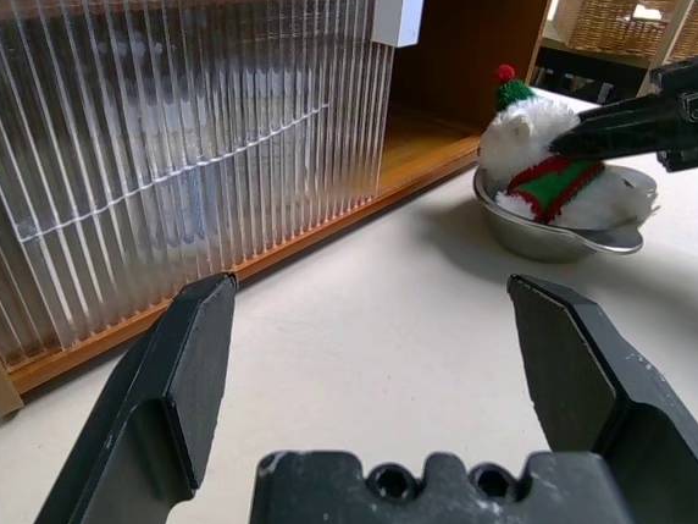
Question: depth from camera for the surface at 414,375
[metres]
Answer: 0.239 m

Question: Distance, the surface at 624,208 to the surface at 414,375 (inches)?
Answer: 7.8 in

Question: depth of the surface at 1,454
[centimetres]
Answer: 19.1 cm

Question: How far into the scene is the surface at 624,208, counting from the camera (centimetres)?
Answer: 32.4 cm

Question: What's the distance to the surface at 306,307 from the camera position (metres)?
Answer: 0.279 m

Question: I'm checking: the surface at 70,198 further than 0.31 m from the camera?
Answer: No

